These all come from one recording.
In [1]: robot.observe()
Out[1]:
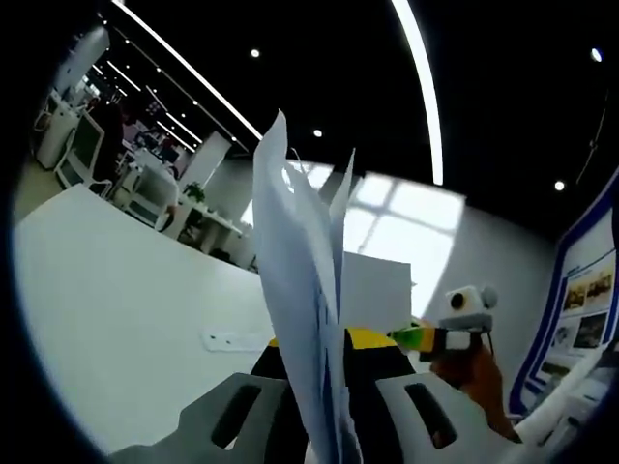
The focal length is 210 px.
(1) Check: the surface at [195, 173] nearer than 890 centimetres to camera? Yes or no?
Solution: Yes.
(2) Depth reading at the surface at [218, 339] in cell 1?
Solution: It's 31.1 centimetres away.
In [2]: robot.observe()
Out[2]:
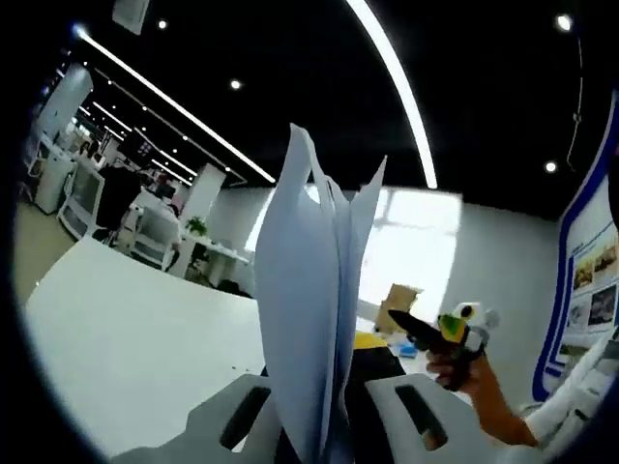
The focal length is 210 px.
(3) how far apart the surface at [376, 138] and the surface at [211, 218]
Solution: I'd say 605.6 centimetres.
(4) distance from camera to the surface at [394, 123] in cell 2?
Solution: I'd estimate 234.5 centimetres.
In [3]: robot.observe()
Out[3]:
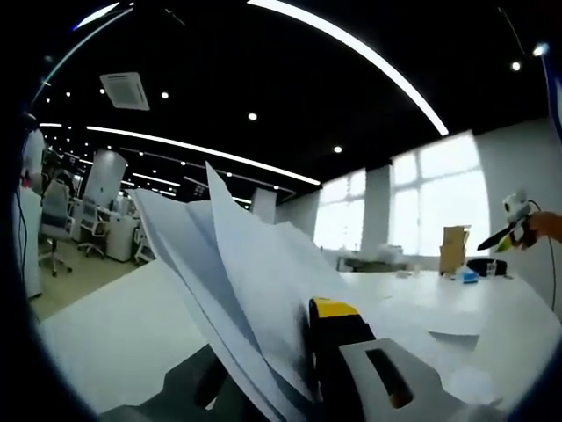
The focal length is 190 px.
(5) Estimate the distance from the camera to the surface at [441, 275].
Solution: Somewhere near 116.0 centimetres.
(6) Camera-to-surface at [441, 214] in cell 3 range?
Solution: Its depth is about 207.9 centimetres.
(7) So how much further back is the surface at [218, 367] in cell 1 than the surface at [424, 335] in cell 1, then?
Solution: That's about 6.6 centimetres.
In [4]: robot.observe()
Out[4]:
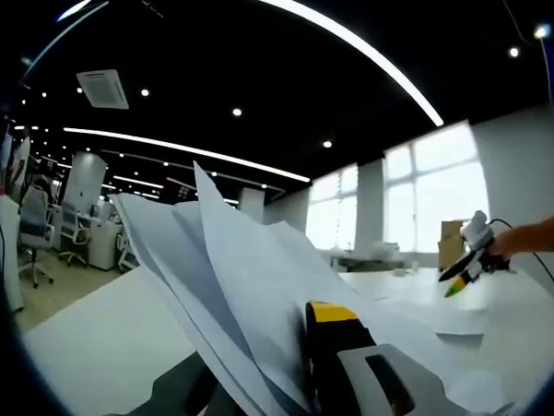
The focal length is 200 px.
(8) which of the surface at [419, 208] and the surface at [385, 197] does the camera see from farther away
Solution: The surface at [385, 197] is the farther one.
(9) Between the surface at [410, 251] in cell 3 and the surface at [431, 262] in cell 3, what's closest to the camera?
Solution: Should be the surface at [431, 262] in cell 3.
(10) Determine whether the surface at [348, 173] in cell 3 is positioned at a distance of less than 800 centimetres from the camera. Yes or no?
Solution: Yes.
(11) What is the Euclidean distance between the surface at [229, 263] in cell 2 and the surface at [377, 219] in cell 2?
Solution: I get 257.3 centimetres.
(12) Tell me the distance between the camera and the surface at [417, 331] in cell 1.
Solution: That's 17.0 centimetres.
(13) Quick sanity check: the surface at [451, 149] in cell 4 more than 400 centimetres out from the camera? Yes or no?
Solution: No.
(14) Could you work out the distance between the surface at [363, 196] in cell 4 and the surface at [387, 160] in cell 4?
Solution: roughly 79.8 centimetres
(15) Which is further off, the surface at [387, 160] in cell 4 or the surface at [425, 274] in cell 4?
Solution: I'd go with the surface at [387, 160] in cell 4.
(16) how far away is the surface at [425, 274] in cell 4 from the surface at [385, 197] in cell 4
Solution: roughly 207.1 centimetres
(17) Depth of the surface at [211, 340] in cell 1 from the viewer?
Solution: Roughly 29.3 centimetres from the viewpoint.
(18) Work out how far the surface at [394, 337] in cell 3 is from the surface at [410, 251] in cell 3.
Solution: Roughly 272.3 centimetres.
